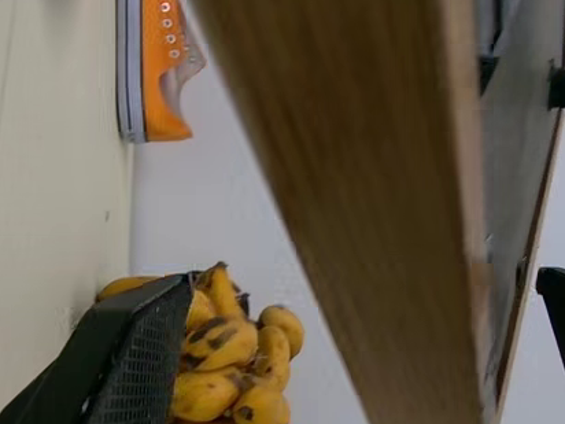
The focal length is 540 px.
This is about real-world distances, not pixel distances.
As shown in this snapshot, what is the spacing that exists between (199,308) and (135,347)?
1.119ft

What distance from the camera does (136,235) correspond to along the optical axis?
2.100 ft

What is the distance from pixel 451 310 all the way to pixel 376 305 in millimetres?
12

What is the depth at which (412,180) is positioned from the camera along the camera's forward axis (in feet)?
0.22

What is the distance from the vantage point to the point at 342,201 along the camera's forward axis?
0.07m

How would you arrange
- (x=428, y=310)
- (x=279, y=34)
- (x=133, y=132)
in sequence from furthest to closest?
(x=133, y=132), (x=428, y=310), (x=279, y=34)

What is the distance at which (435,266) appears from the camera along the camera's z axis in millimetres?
75

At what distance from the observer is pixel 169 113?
56.3cm

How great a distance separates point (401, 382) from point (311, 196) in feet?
0.16

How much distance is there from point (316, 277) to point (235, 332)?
322mm

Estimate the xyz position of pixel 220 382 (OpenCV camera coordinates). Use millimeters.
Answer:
(-44, 120, 379)

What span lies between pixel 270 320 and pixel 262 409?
0.509 ft

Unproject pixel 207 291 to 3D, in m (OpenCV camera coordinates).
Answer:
(-0.062, 0.067, 0.452)

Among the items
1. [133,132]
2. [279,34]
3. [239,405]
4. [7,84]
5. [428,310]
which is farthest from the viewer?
[133,132]

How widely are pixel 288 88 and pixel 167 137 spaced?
1.698 feet

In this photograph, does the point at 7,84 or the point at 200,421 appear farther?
the point at 200,421

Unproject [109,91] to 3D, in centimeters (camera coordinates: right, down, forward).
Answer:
(-16.0, -11.2, 51.5)

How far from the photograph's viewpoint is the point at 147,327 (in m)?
0.08

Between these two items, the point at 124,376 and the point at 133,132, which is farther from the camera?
the point at 133,132

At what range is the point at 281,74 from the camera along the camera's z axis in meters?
0.06

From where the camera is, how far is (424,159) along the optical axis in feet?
0.21

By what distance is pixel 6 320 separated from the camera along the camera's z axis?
272 millimetres

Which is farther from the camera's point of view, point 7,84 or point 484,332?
point 7,84
